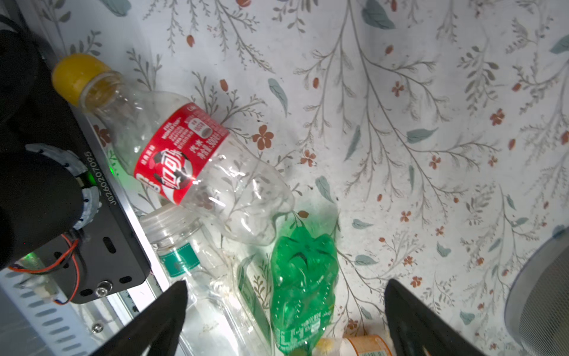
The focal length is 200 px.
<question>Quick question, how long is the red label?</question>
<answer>54 mm</answer>
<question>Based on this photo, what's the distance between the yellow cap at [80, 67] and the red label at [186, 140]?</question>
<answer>72 mm</answer>
